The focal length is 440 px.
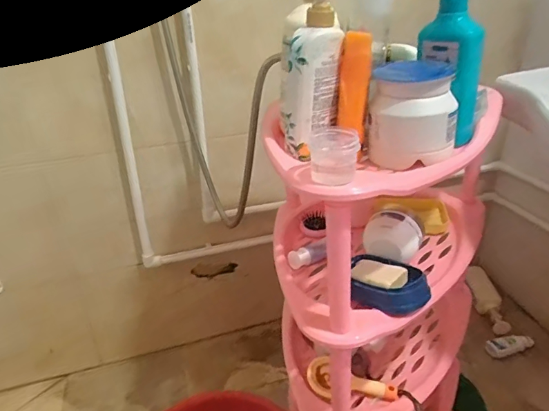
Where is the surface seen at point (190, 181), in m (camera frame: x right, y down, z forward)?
(-0.193, -0.055, 0.993)

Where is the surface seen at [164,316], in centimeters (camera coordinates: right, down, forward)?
(-28.2, 28.5, 112.8)

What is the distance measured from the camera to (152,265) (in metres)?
1.038

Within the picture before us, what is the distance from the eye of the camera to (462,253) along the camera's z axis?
71.7 centimetres

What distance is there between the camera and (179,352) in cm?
115.2

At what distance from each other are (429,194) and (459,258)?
0.173 meters

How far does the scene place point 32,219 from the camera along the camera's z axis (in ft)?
2.954

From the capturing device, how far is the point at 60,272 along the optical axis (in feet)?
3.266

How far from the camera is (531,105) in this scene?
638 millimetres

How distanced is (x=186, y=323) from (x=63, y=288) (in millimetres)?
309

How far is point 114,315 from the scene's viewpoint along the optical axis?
43.24 inches

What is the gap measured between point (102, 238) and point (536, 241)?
110.7 centimetres

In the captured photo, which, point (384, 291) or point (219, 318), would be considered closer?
point (384, 291)

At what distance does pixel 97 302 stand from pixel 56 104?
1.610 ft

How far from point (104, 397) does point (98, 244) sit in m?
0.393

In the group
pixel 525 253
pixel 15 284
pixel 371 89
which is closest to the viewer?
pixel 371 89

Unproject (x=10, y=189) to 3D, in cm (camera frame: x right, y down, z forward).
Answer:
(-52.0, -3.1, 85.7)

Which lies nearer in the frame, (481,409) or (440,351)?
(440,351)

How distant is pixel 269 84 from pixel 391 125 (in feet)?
0.775

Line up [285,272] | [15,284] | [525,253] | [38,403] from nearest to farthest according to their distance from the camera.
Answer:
[285,272]
[15,284]
[38,403]
[525,253]

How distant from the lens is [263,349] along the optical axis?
1.189m

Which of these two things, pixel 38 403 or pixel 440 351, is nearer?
pixel 440 351

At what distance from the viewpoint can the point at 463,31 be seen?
0.528 m
